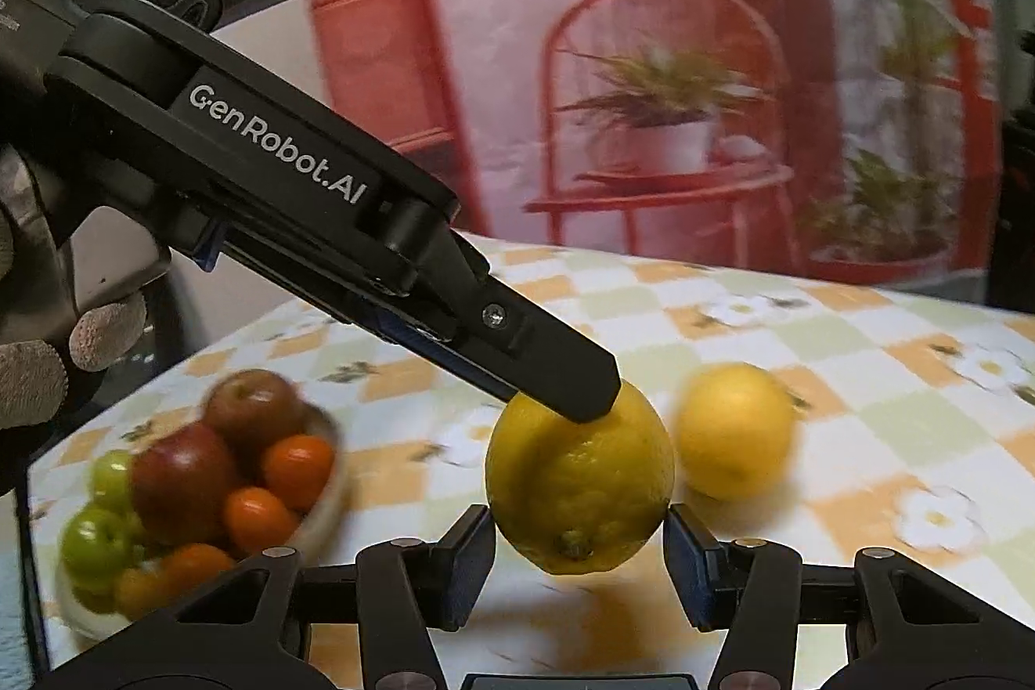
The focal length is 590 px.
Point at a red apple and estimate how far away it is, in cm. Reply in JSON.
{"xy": [185, 475], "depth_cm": 22.1}
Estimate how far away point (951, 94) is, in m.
0.85
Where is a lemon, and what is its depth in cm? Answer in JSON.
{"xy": [577, 496], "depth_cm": 13.0}
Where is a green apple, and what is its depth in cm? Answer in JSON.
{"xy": [95, 547], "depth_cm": 20.9}
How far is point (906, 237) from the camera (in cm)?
99.3
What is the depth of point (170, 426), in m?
0.39
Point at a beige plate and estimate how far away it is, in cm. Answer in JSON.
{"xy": [316, 529], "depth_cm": 23.4}
